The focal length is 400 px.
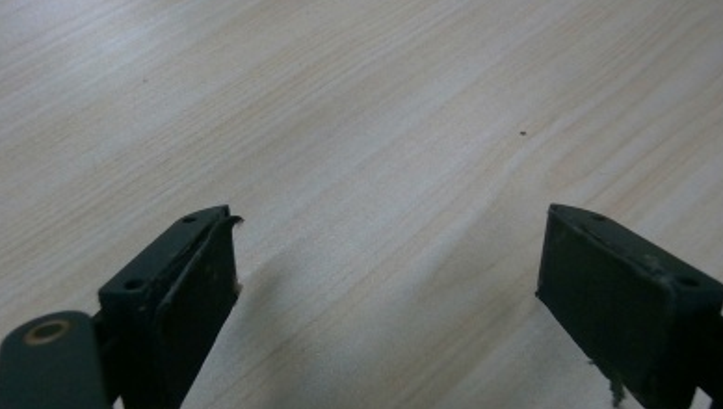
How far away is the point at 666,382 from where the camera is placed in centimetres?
6.5

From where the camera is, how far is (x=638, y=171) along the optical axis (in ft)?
0.42

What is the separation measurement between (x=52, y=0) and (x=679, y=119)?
23.8 cm

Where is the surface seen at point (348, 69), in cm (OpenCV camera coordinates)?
(-0.5, -4.9, 14.4)

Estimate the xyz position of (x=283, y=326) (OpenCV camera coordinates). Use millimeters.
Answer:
(-21, 33, 110)

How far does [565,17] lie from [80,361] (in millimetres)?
178

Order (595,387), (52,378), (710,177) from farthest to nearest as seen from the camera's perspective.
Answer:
(710,177)
(595,387)
(52,378)

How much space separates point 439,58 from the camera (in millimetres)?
145

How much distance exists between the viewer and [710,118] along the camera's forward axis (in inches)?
5.27

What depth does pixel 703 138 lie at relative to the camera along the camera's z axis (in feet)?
0.43

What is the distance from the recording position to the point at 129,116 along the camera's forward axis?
0.446 feet

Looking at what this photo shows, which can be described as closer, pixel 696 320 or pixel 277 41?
pixel 696 320

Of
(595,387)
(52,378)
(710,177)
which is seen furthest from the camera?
(710,177)

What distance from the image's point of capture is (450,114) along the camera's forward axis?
0.446 ft

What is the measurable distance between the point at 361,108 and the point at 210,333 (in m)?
0.09

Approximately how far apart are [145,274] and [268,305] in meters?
0.05

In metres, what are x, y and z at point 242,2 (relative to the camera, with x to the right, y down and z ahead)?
(-0.047, -0.080, 0.157)

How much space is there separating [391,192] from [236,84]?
6.8cm

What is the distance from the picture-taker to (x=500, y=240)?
11.9 centimetres

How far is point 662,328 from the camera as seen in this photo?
0.06 metres

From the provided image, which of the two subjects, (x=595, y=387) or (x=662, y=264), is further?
(x=595, y=387)

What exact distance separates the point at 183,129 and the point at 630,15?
6.68 inches

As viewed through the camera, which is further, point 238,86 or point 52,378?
point 238,86
